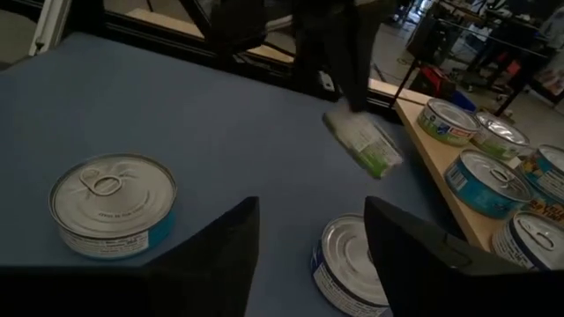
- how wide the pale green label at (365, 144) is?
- approximately 3 centimetres
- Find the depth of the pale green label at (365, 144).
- approximately 23 centimetres
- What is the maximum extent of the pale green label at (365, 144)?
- approximately 7 centimetres
